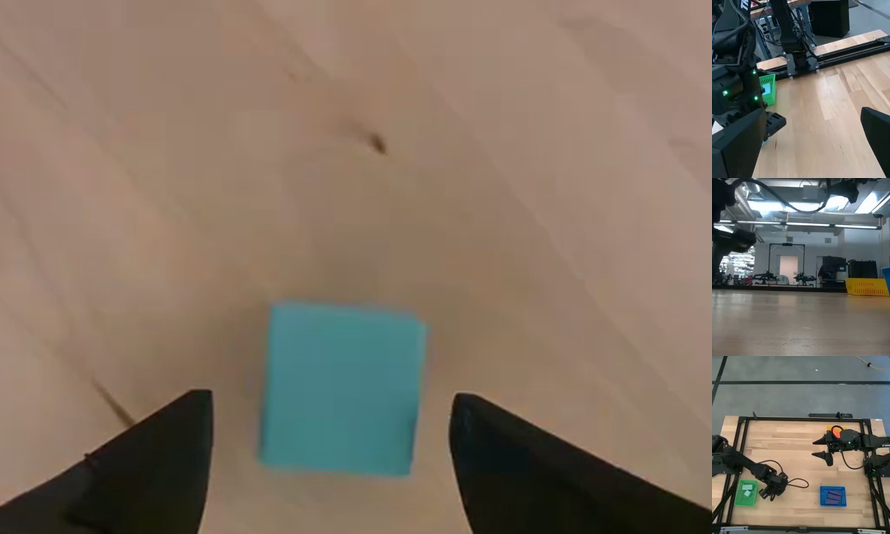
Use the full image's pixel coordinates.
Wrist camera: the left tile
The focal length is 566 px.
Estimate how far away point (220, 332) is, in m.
0.145
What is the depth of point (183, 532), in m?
0.087
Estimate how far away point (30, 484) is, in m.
0.146
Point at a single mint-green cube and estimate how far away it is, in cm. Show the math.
Position in the image: (340, 388)
Edge pixels: (337, 471), (349, 308)
Size in pixels = √((349 − 337)² + (471 − 308)²) = 163 px
Actual size ≈ 3.2 cm
Distance = focal length × actual size / size in pixels = 566 × 3.2 / 163 = 11.1 cm
